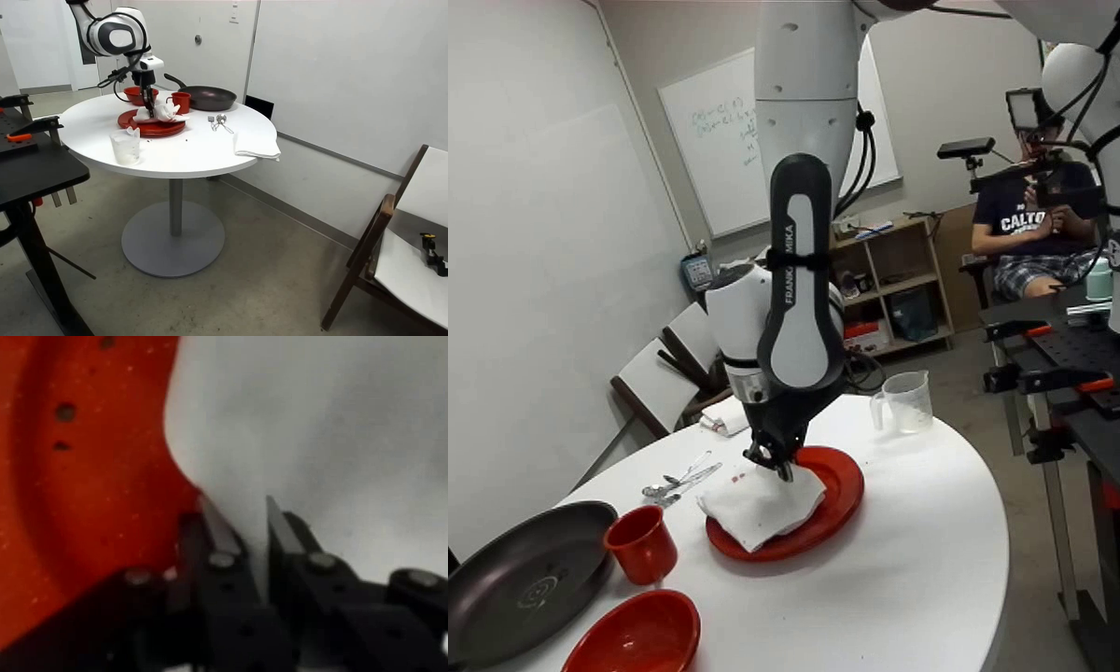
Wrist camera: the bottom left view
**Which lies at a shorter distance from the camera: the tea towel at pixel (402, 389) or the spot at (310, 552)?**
the spot at (310, 552)

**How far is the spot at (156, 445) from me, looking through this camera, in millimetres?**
176 mm

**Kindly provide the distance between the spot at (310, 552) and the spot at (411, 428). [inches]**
2.3 in

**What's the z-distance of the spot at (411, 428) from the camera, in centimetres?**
17.7 cm

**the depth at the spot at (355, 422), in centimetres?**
17.2 cm

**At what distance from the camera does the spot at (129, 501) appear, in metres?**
0.182 m

